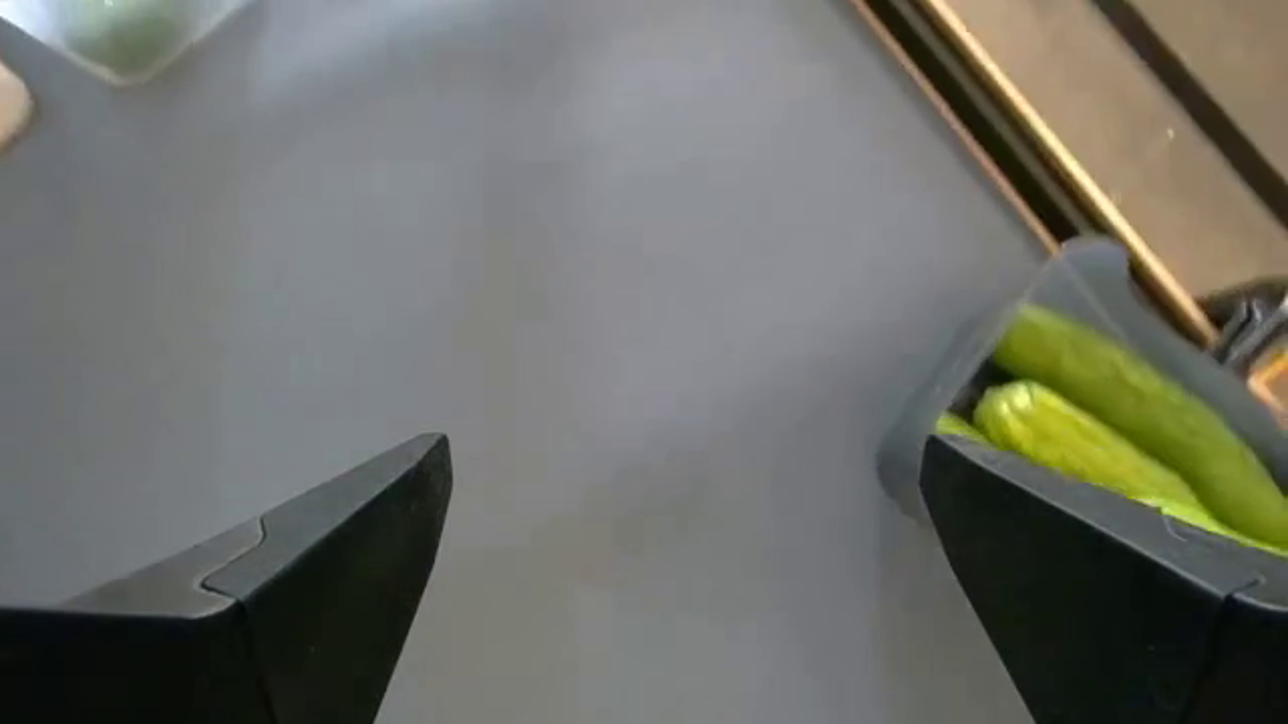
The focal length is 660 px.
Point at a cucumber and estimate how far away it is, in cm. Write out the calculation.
Position in the image: (1057, 352)
Endpoints: (1139, 447), (1180, 389)
Span in pixels = sqrt((1180 - 1139)**2 + (447 - 389)**2) = 71 px
Real span ~ 3.2 cm
Depth = focal length * real span / span in pixels = 660 * 3.2 / 71 = 29.7 cm
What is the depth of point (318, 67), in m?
0.39
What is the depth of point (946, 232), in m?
0.38
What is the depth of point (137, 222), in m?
0.37
